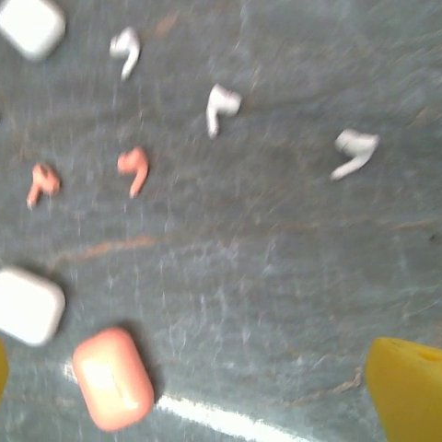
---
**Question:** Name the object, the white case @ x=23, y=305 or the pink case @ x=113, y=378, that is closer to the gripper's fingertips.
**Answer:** The pink case

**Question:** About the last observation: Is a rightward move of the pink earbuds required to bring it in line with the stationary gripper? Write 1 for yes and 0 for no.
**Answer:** 1

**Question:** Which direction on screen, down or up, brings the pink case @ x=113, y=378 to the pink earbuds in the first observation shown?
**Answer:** Up

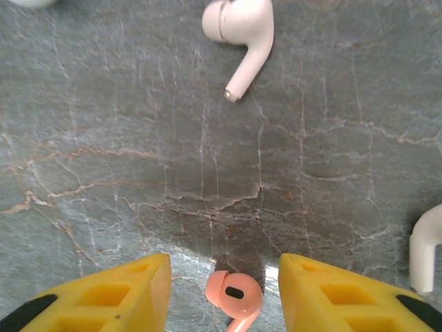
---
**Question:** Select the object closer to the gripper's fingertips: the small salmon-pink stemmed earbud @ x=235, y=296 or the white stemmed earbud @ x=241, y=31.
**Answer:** The small salmon-pink stemmed earbud

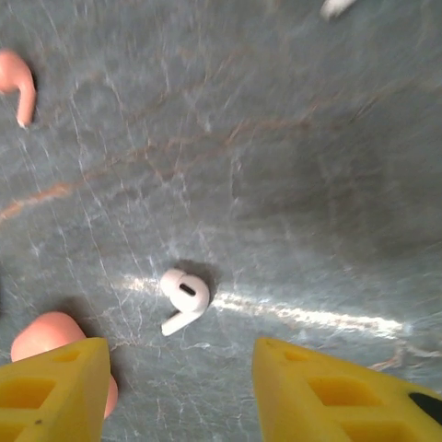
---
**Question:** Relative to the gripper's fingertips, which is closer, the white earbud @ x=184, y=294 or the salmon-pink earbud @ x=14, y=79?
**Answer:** The white earbud

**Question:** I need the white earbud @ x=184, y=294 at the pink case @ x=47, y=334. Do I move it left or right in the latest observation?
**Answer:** Left

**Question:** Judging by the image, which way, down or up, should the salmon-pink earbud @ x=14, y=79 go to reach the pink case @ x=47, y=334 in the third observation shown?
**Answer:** Down

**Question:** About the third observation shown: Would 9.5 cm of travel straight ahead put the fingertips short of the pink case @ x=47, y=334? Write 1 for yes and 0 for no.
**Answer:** 0

